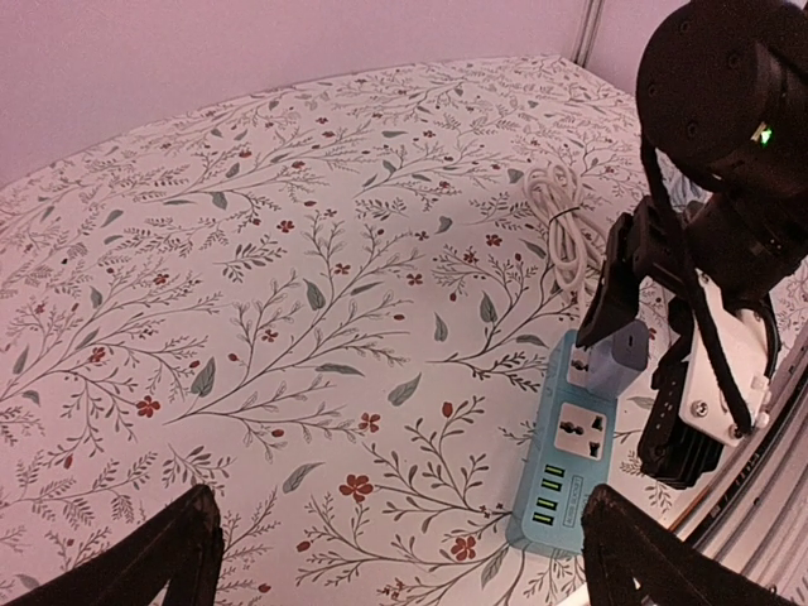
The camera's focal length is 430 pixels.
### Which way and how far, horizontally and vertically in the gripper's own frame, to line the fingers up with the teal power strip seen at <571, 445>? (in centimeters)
right by 10.6 cm / down by 10.0 cm

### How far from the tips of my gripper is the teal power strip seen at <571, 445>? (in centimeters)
19.0 cm

